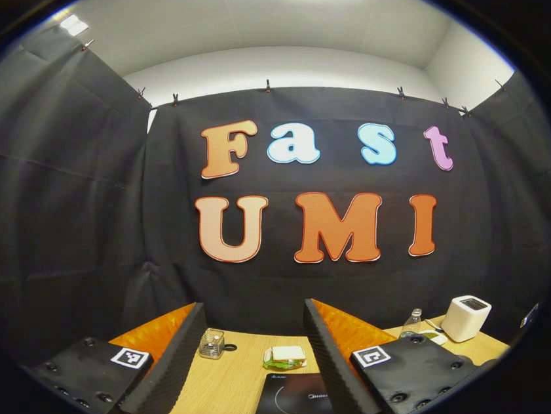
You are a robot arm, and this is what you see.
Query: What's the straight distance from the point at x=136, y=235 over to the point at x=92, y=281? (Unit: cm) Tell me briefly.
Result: Approximately 34.0 cm.
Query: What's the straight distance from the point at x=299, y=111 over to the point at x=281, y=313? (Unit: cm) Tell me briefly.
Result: Approximately 106.3 cm.
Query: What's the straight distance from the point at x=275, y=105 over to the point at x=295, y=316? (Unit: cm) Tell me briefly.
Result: Approximately 113.3 cm.
